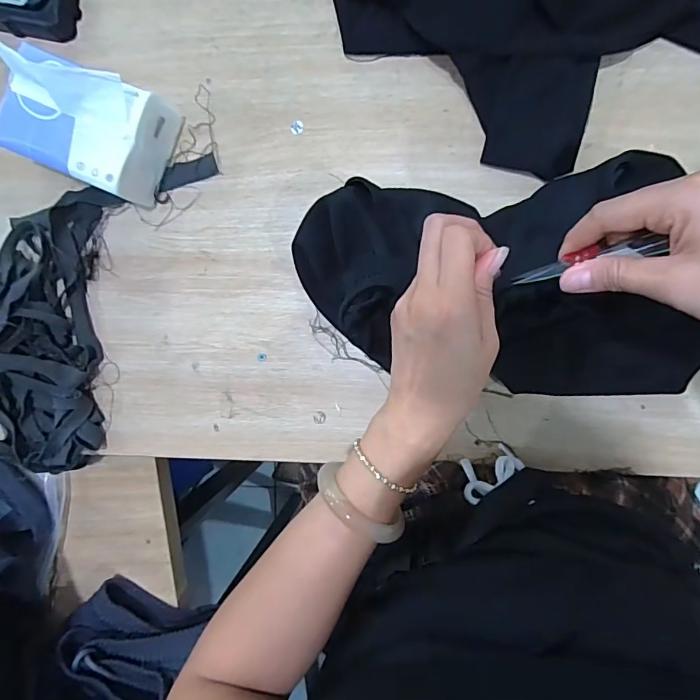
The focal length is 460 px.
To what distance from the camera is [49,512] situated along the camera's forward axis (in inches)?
19.91

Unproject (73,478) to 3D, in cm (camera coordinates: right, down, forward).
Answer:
(-30.3, 14.2, 51.0)

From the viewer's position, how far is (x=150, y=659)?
0.469 meters

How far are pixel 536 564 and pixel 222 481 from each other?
568 mm

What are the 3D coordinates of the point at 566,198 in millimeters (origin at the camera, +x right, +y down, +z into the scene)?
(164, -114, 348)

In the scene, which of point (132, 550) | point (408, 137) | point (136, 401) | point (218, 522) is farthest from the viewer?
point (218, 522)

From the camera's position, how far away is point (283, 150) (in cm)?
41.7

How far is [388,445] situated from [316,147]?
0.272 m

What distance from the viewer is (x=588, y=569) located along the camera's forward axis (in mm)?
299

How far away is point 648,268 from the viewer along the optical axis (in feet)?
0.758

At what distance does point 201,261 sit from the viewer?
43.0 cm

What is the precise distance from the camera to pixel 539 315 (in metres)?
0.333

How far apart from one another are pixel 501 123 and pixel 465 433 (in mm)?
259

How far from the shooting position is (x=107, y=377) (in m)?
0.453

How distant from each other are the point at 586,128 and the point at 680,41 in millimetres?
91

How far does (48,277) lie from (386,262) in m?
0.324

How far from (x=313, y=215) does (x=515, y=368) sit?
20.2cm

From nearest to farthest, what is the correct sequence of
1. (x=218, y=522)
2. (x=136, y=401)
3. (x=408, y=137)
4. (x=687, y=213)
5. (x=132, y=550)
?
1. (x=687, y=213)
2. (x=408, y=137)
3. (x=136, y=401)
4. (x=132, y=550)
5. (x=218, y=522)

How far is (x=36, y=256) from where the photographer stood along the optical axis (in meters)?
0.447

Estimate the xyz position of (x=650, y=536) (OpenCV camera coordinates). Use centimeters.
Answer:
(23.1, 14.4, 34.3)

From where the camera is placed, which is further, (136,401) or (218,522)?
(218,522)

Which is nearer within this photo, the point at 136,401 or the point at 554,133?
the point at 554,133
